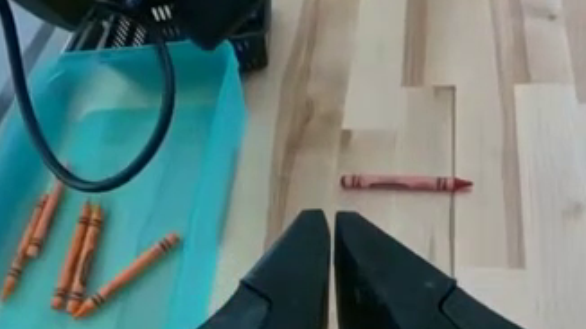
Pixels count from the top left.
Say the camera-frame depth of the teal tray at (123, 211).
46.7 cm
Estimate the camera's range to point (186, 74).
49.8 cm
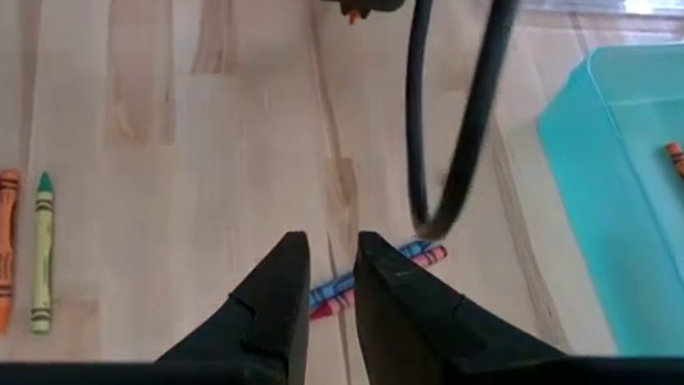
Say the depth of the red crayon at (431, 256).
31.2 cm
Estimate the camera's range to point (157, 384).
3.4 cm
